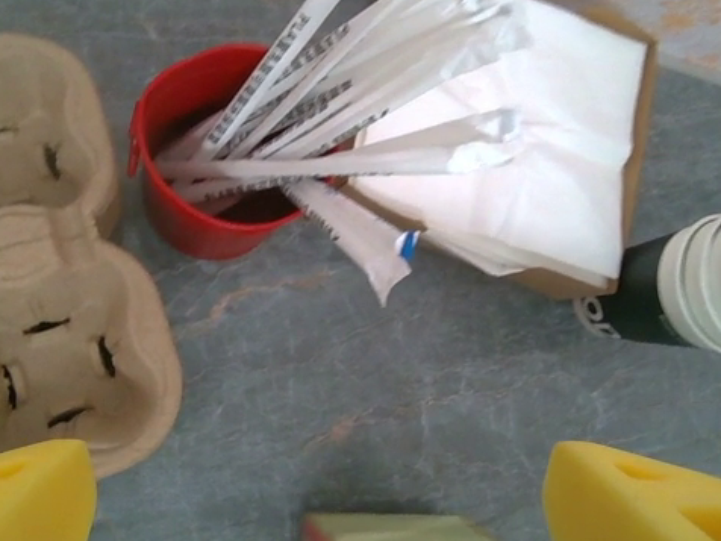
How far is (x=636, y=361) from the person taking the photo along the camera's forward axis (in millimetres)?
493

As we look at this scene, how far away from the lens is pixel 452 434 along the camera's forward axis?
1.402 feet

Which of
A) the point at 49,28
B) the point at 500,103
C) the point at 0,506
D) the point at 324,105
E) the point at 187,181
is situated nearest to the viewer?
the point at 0,506

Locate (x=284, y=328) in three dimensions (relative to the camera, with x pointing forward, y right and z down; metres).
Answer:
(0.394, -0.051, 0.038)

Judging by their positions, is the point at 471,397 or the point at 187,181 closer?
the point at 187,181

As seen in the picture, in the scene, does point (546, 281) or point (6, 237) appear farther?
point (546, 281)

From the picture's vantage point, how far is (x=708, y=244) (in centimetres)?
36.3

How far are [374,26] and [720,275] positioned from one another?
0.793ft

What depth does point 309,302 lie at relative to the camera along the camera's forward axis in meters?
0.402

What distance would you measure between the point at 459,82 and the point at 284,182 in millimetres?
183

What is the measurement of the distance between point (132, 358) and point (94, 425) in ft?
0.113

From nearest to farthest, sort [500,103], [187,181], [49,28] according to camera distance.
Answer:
[187,181] < [49,28] < [500,103]

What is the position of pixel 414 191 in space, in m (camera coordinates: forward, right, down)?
(0.389, 0.034, -0.051)

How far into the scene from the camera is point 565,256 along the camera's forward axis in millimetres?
415

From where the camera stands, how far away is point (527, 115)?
431mm

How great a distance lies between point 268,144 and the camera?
0.299 m

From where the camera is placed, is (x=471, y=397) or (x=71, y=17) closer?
(x=71, y=17)

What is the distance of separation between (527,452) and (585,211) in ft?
0.584

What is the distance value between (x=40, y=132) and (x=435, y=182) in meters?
0.240

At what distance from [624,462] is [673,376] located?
47.5 centimetres

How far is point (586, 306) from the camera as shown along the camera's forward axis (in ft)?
1.517

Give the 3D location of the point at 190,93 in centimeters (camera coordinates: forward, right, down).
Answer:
(30.2, -8.9, -9.3)

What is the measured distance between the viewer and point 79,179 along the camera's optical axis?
11.15 inches
